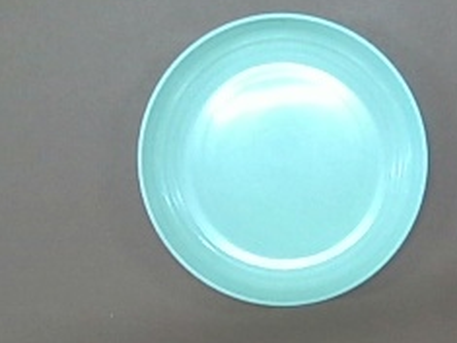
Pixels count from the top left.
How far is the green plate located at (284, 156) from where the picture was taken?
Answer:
531mm
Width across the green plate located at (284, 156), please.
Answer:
196mm
